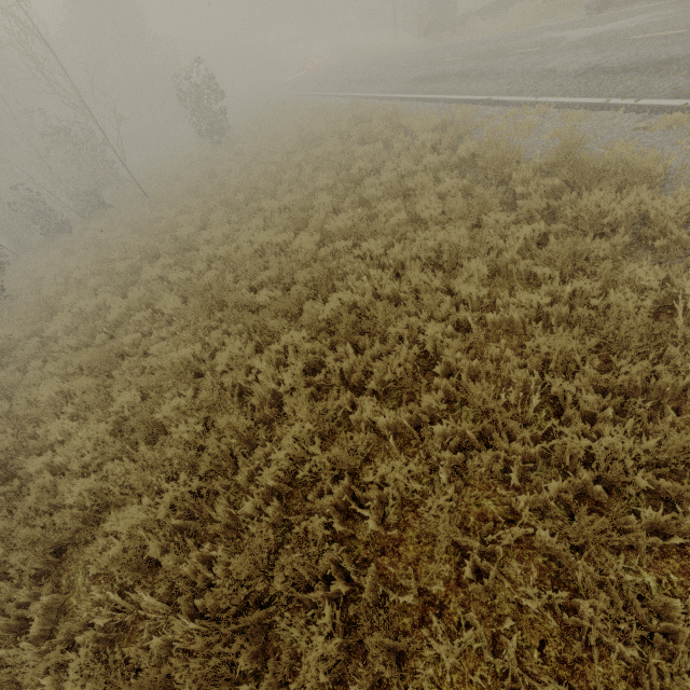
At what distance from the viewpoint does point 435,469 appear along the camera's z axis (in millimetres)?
3762

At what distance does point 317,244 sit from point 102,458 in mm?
5978

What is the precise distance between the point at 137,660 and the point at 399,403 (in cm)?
377

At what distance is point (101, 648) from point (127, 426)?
10.8ft

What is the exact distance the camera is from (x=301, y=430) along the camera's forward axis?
163 inches

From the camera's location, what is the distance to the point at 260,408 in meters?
5.14

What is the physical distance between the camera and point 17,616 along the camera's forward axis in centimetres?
403

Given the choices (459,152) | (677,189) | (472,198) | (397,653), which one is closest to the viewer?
(397,653)

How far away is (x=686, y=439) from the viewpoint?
107 inches

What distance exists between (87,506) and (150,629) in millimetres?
2346

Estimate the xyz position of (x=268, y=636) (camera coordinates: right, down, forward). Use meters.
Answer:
(-0.71, 2.72, 3.21)

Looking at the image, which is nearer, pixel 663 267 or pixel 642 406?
pixel 642 406

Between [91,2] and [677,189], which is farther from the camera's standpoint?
[91,2]

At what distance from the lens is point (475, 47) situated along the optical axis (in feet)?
56.1

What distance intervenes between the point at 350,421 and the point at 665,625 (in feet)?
10.5

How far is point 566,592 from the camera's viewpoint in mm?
2525

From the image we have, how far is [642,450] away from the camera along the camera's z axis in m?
2.87

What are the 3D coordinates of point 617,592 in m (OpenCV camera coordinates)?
(1.90, 1.72, 2.40)

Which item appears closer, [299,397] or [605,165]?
[299,397]

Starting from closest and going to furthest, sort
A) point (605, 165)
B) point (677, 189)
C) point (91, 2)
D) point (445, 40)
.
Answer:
point (677, 189), point (605, 165), point (445, 40), point (91, 2)

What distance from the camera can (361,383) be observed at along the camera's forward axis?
4891 mm
